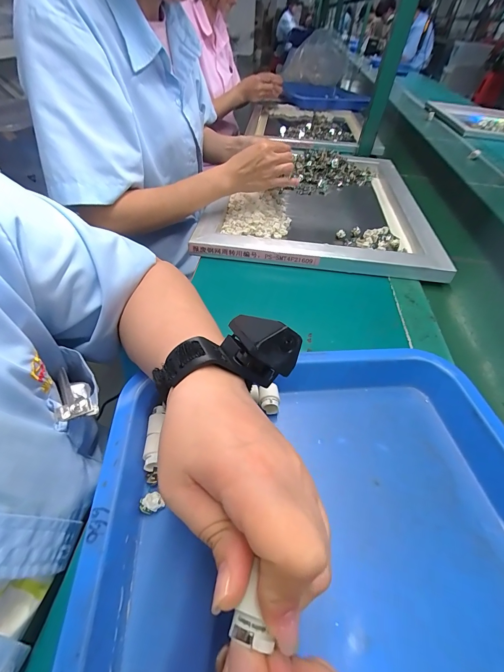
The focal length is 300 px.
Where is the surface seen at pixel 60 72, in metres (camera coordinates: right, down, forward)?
(-0.241, -0.331, 0.383)

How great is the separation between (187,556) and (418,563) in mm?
170

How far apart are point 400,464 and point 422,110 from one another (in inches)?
80.29

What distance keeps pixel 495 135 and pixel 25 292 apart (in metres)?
1.761

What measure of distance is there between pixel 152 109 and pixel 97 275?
0.382 m

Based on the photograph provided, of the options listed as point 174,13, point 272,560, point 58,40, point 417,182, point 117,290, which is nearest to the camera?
point 272,560

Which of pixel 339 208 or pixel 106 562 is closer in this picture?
pixel 106 562

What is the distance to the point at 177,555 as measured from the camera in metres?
0.229

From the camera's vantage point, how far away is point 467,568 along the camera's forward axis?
0.732ft

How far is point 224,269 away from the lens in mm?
518

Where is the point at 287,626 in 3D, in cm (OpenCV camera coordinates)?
(1.3, 10.4, 10.9)

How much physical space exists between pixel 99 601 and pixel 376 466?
228mm

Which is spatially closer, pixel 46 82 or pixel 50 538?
pixel 50 538

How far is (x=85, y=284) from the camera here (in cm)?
25.3

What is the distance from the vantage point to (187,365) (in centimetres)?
19.2

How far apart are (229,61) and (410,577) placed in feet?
5.352

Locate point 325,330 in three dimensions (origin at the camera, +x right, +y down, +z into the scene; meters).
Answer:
(0.133, -0.010, 0.552)

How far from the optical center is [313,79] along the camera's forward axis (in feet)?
5.654

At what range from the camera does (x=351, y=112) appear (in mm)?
1276

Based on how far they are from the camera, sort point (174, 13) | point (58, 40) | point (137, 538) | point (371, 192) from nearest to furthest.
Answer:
point (137, 538)
point (58, 40)
point (174, 13)
point (371, 192)

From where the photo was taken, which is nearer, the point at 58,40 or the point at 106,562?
the point at 106,562

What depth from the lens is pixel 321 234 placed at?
571 mm

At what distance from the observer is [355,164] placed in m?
0.800
